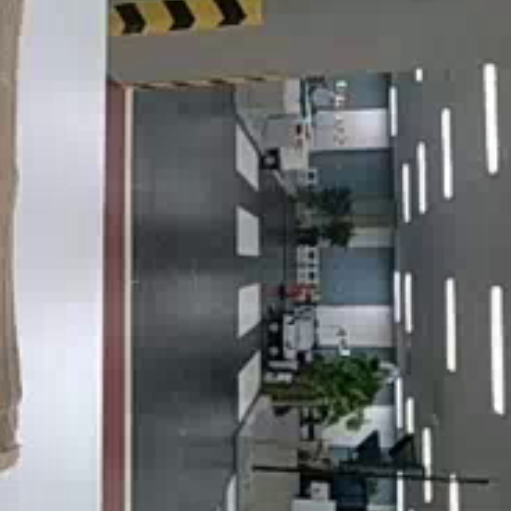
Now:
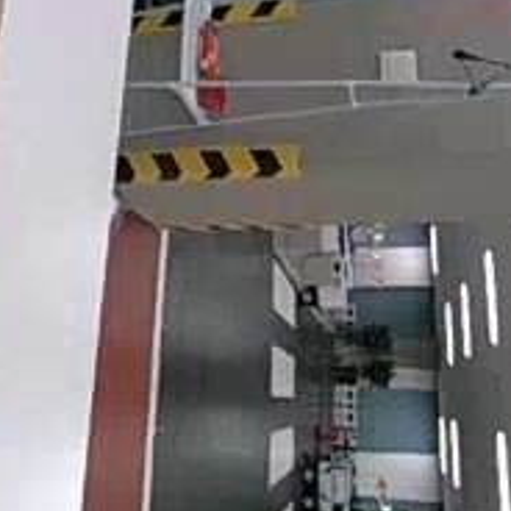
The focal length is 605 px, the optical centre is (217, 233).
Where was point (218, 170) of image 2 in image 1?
[182, 20]
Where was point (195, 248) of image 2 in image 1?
[159, 111]
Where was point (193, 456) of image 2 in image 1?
[165, 312]
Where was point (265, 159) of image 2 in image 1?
[228, 7]
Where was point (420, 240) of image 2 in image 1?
[381, 101]
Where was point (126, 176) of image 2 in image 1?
hidden
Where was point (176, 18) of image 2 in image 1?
out of view
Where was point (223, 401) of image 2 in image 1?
[193, 258]
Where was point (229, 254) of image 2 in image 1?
[192, 116]
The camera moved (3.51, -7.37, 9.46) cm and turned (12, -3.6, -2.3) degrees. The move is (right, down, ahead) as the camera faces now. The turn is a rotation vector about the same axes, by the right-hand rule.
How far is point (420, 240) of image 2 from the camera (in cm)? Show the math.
Same point in image 1: (381, 101)
Lens distortion: small
Without the rotation = (381, 101) rotated by (-12, 3.6, 2.3) degrees = (421, 236)
Shift in y = 236 - 240 = -4 px, too small to triangulate
Depth ≈ 1188.5 cm
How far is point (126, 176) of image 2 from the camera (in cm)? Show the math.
Same point in image 1: hidden, so can't triangulate
Depth ≈ 236.8 cm
